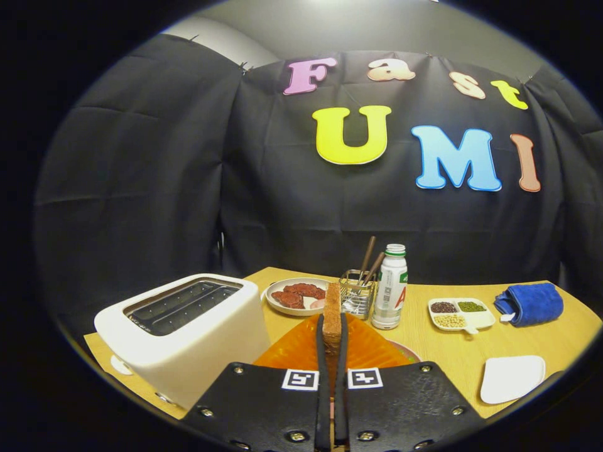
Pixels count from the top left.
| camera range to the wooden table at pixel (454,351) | 203 millimetres |
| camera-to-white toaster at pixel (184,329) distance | 128 millimetres |
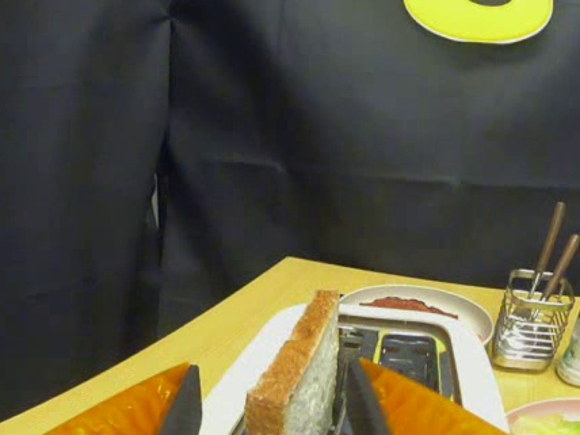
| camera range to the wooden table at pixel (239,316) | 527 millimetres |
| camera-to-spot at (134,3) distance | 683 millimetres |
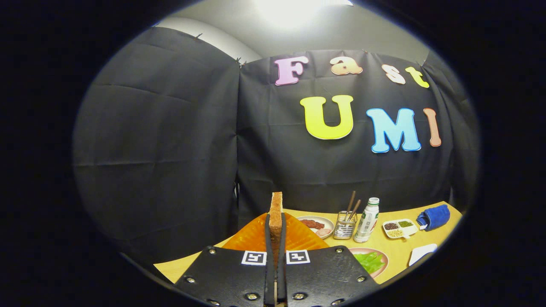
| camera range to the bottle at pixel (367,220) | 313 millimetres |
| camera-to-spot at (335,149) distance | 701 millimetres |
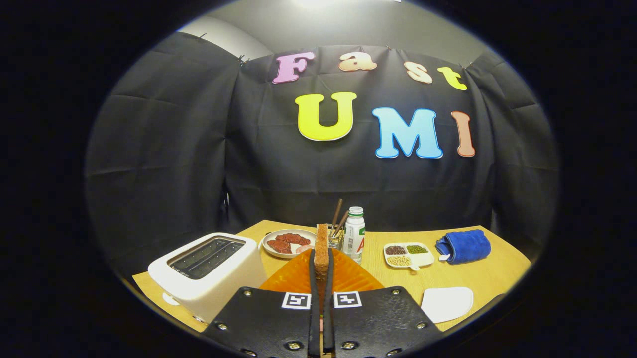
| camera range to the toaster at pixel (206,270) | 146 millimetres |
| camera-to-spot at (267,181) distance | 795 millimetres |
